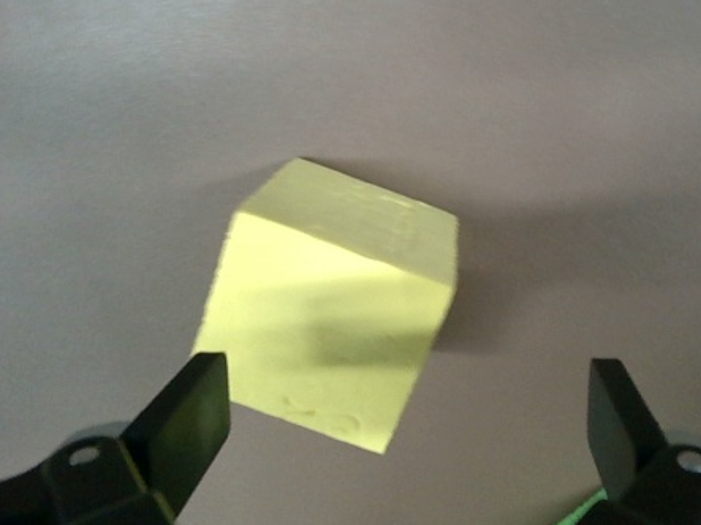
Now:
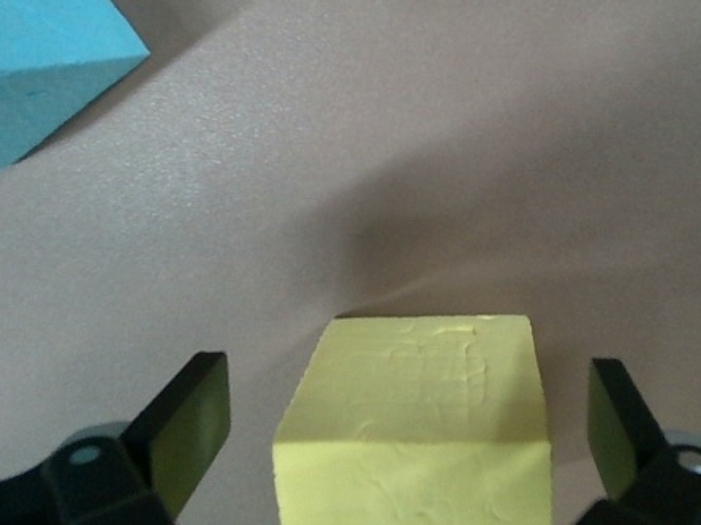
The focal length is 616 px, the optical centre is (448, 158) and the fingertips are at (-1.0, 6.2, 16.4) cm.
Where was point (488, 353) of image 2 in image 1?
[419, 225]
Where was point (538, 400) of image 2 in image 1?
[450, 265]
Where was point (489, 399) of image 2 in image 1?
[414, 250]
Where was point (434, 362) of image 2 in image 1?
[375, 214]
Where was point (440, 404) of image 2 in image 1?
[375, 239]
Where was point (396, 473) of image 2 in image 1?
[327, 270]
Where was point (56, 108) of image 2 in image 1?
out of view
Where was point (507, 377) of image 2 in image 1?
[430, 244]
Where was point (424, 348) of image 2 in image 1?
[370, 203]
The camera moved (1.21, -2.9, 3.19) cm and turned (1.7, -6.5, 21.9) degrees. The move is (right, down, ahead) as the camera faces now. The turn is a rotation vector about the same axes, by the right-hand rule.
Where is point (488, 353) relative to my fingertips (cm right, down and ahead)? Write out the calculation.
In image 1: (419, 225)
Lens distortion: small
Corrected for the turn = (419, 225) rotated by (-1.7, 6.5, -21.9) degrees = (518, 236)
Shift in y = 236 - 353 = -117 px
Pixels from centre = 236 - 158 = 78 px
Depth = (focal length × move down - pixels from centre × move ahead) / shift = (616 × (-2.9) - 78 × 3.19) / (-117) = (-1786.4 - 248.82) / (-117) = -2035.22 / (-117) = 17.4 cm
Right of the camera = (x - centre x) × depth / focal length = (488 - 448) × 17.4 / 616 = 1.1 cm
Down from the camera = (y - centre y) × depth / focal length = (353 - 158) × 17.4 / 616 = 5.5 cm
From the fingertips = (right, down, depth) - fingertips = (1.1, 5.5, 17.4) - (-1.0, 6.2, 16.4) = (2.1, -0.7, 1.0) cm
Between the fingers? maybe
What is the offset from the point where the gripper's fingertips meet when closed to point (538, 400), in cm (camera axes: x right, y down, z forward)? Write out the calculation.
In image 1: (450, 265)
Lens distortion: small
Corrected for the turn = (450, 265) rotated by (-1.7, 6.5, -21.9) degrees = (563, 263)
Shift in y = 263 - 400 = -137 px
Pixels from centre = 263 - 158 = 105 px
Depth = (focal length × move down - pixels from centre × move ahead) / shift = (616 × (-2.9) - 105 × 3.19) / (-137) = (-1786.4 - 334.95) / (-137) = -2121.35 / (-137) = 15.5 cm
Right of the camera = (x - centre x) × depth / focal length = (538 - 448) × 15.5 / 616 = 2.3 cm
Down from the camera = (y - centre y) × depth / focal length = (400 - 158) × 15.5 / 616 = 6.1 cm
From the fingertips = (right, down, depth) - fingertips = (2.3, 6.1, 15.5) - (-1.0, 6.2, 16.4) = (3.3, -0.1, -0.9) cm
Between the fingers? maybe
